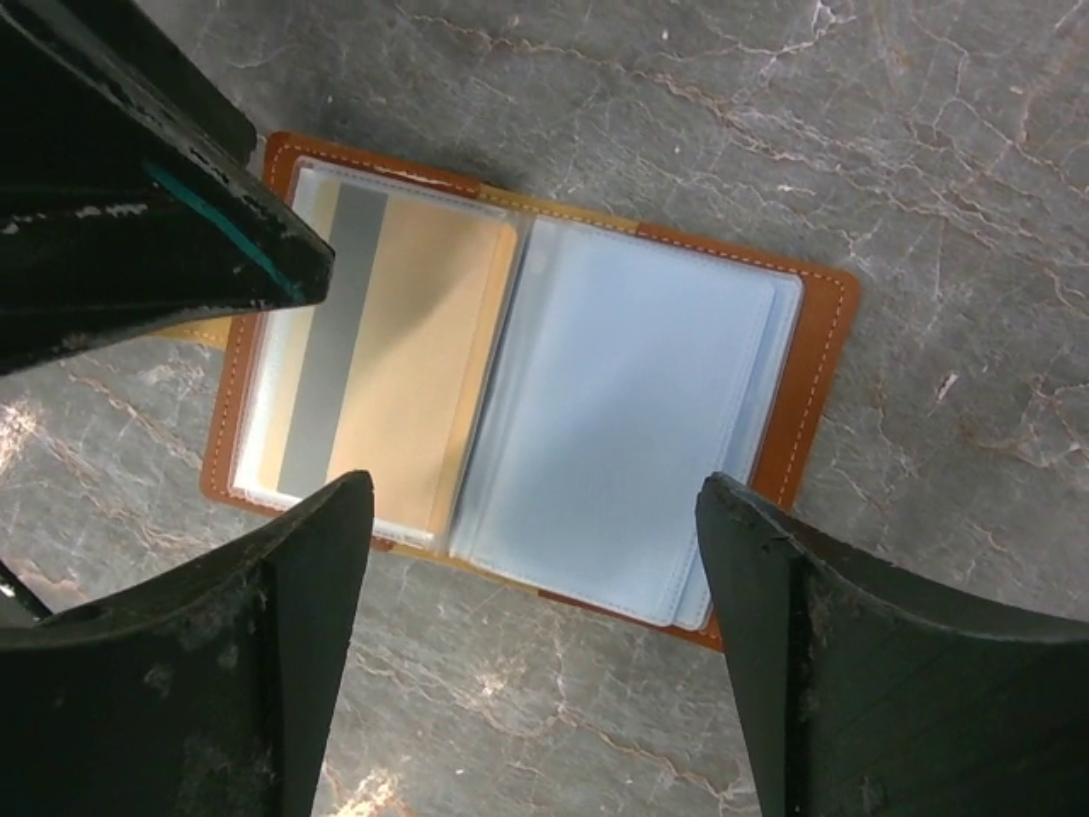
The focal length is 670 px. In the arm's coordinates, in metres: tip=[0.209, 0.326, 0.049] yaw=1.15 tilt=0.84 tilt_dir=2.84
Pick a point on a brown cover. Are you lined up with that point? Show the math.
Brown cover: pixel (829, 298)
Going straight down, the gripper lands at: (545, 471)
Gap right in the image ≈ 0.071 m
Gap up in the image ≈ 0.044 m
Image right, in the arm's axes = (cos(yaw), sin(yaw)) = (cos(1.15), sin(1.15)) = (0.408, 0.913)
Image up, in the arm's axes = (-sin(yaw), cos(yaw)) = (-0.913, 0.408)
Move = gap right × image right + gap up × image up = 0.071 × (0.408, 0.913) + 0.044 × (-0.913, 0.408) = (-0.011, 0.083) m
Goal = tip + move = (0.209, 0.326) + (-0.011, 0.083) = (0.198, 0.409) m
Distance to move = √((-0.011)² + 0.083²) = 0.084 m
Lined up (within 0.02 m)? 0.084 ≥ 0.02, so no
